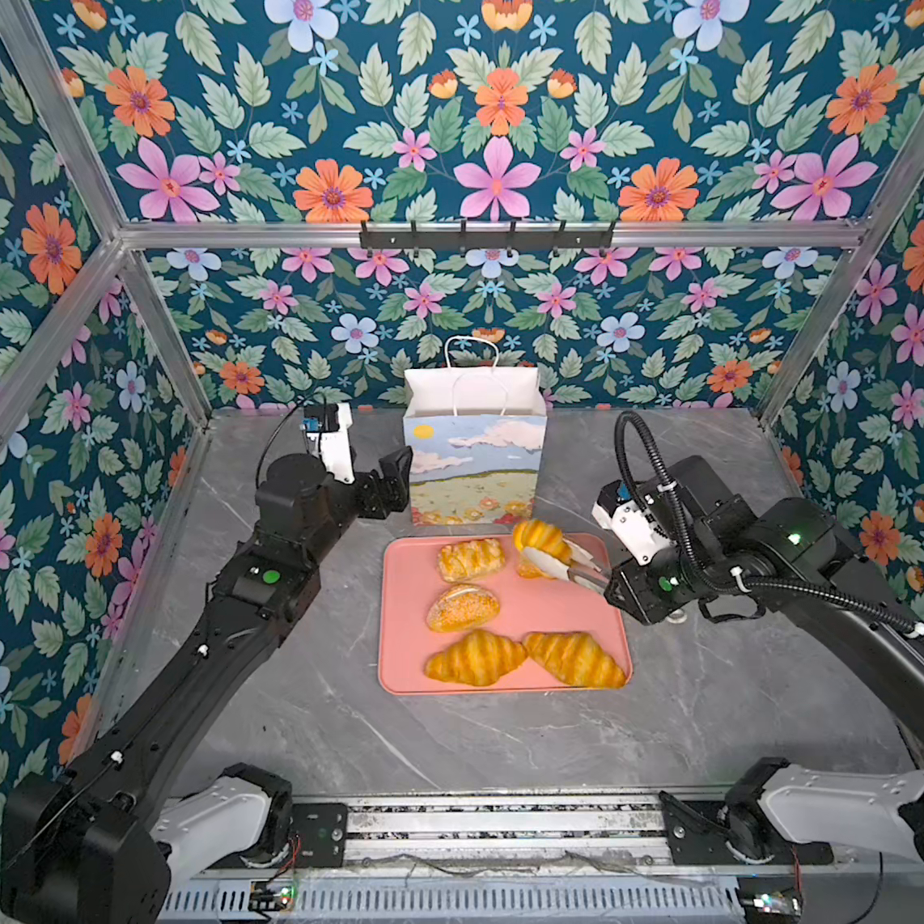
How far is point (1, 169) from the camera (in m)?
0.739
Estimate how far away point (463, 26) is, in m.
0.737
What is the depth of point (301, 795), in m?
0.810
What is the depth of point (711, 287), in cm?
104.5
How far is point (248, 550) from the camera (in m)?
0.602
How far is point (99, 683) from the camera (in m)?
0.939
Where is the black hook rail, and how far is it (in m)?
(464, 238), 0.940 m
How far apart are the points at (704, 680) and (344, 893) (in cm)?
57.0
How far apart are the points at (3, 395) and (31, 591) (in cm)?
27.4
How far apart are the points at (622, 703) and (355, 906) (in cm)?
43.6
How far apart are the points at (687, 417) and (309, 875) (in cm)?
103.1
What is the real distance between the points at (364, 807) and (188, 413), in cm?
84.4
